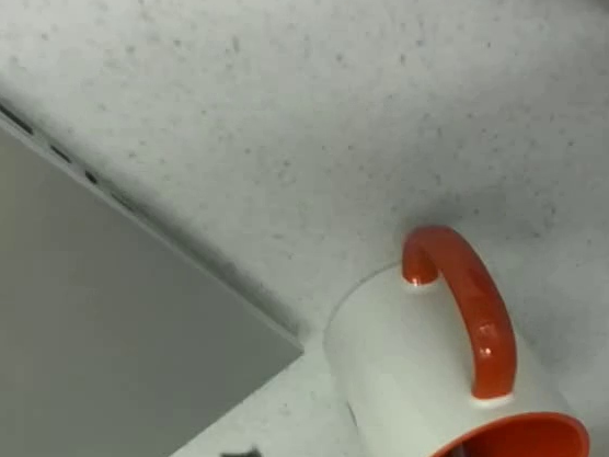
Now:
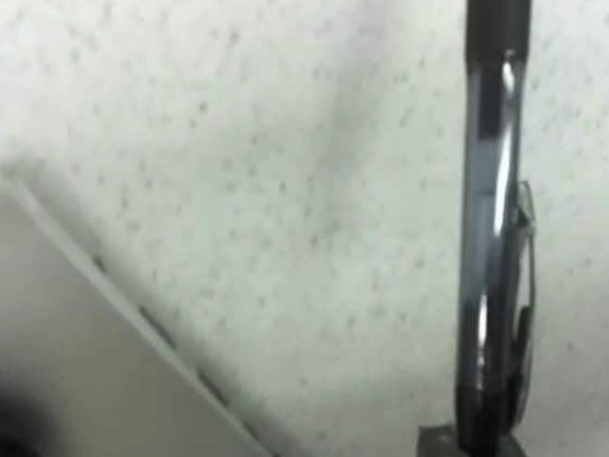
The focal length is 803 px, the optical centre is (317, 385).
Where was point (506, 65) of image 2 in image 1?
out of view
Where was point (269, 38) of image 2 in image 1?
out of view
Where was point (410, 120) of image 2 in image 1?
out of view
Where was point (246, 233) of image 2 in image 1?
out of view
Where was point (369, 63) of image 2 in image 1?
out of view
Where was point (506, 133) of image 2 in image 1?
out of view
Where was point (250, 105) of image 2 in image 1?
out of view
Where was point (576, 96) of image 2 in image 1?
out of view
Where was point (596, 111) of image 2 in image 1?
out of view
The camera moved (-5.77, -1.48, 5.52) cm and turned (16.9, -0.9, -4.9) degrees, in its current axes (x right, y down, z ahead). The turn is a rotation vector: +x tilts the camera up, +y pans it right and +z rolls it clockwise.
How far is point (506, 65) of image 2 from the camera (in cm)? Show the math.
Same point in image 1: out of view, so can't triangulate
Estimated depth ≈ 13.6 cm
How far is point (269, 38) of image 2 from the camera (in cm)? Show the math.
Same point in image 1: out of view, so can't triangulate
Estimated depth ≈ 17.9 cm
